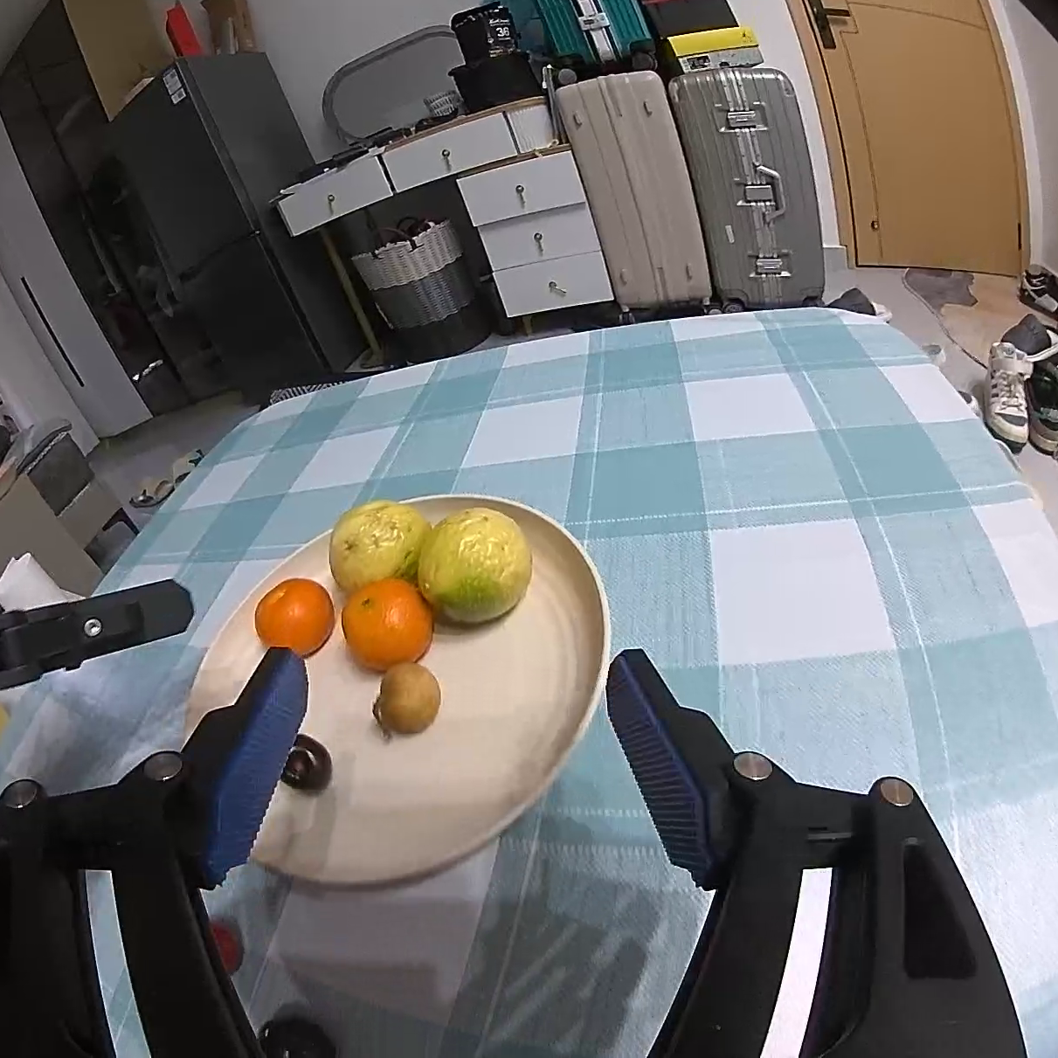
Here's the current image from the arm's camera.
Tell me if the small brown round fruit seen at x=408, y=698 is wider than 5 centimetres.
no
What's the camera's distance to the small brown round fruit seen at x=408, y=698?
From the lens, the small brown round fruit seen at x=408, y=698 is about 20 centimetres away.
